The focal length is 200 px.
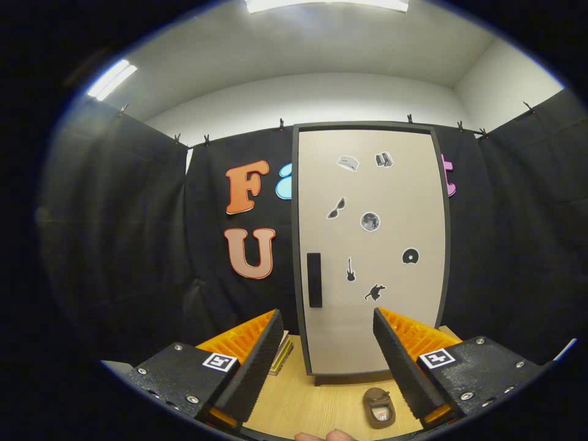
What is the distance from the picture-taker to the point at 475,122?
849mm

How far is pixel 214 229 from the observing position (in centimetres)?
112.1

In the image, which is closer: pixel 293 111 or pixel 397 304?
pixel 397 304

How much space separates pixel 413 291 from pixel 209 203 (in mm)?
1141

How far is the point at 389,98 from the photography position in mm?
1081

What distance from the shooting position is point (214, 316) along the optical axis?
105.1 centimetres

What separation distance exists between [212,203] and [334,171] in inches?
36.72

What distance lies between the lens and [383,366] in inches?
13.75

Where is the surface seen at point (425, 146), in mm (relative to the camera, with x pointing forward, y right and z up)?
(373, 302, 210)

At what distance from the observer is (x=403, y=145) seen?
0.384m

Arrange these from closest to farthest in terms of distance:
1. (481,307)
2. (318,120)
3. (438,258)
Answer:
(438,258) < (481,307) < (318,120)

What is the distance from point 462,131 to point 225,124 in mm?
1625

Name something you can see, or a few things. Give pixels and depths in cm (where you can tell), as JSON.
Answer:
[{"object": "shoe cabinet", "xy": [372, 245], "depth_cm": 38.4}, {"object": "light wooden table", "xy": [299, 401]}, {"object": "person", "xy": [323, 436]}, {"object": "dark vertical handle", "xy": [314, 280], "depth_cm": 38.9}]

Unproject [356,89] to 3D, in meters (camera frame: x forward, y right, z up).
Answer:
(1.143, 0.403, 1.138)

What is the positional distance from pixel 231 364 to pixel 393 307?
1.358 ft

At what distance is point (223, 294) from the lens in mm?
1085

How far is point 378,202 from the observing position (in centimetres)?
38.8

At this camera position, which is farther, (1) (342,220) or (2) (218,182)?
(2) (218,182)
